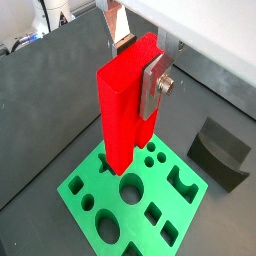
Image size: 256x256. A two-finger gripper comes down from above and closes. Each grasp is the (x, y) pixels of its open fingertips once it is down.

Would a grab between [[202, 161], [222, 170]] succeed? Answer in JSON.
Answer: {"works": false, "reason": "finger_hits_object"}

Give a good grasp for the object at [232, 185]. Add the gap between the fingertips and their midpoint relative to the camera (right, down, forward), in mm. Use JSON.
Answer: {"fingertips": [[225, 161], [235, 190]], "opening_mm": 53, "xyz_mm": [242, 80, 355]}

